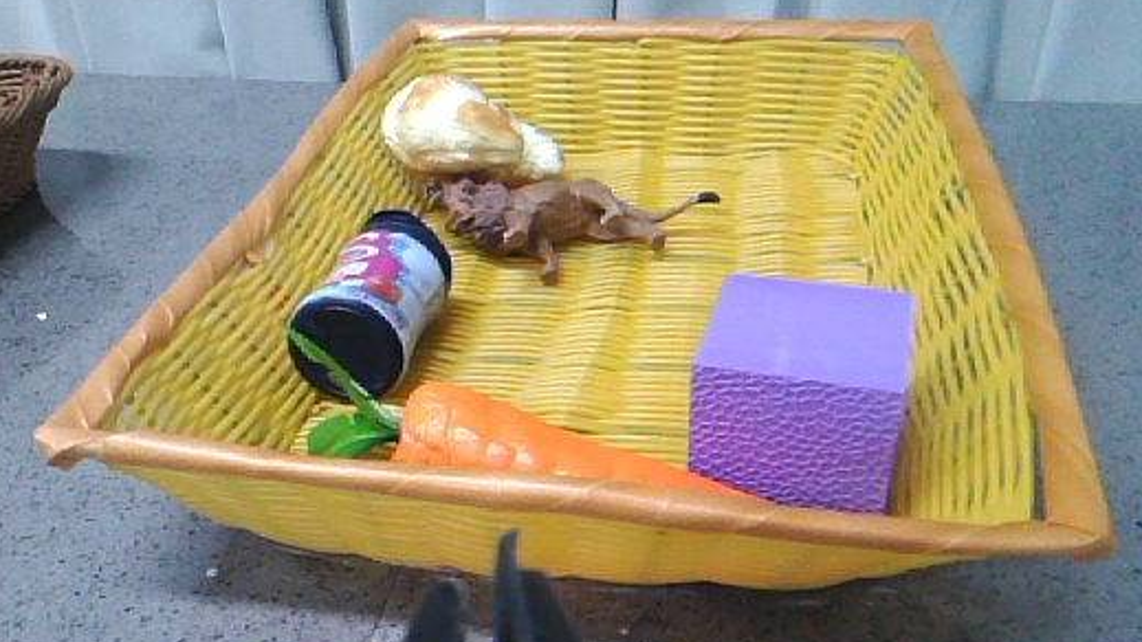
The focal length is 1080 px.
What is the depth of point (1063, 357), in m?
0.323
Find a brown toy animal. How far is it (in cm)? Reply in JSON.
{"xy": [511, 220], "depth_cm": 49.3}
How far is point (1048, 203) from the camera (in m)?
0.565
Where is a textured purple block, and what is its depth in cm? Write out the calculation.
Position in the image: (799, 379)
Opposite edges: (695, 381), (902, 403)
Span in pixels = √((902 - 695)² + (403 - 381)²) = 208 px
Actual span ≈ 5.8 cm
Distance from the camera = focal length × actual span / span in pixels = 1080 × 5.8 / 208 = 30.1 cm
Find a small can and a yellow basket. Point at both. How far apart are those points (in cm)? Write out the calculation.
Small can: at (383, 291), depth ≈ 41.1 cm
Yellow basket: at (835, 137), depth ≈ 57.9 cm
Difference in the image plane ≈ 24.5 cm
Depth difference = 57.9 - 41.1 = 16.8 cm
Total distance = √(difference in the image plane² + depth difference²) = √(24.5² + 16.8²) = 29.7 cm
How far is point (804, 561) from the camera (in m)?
0.295
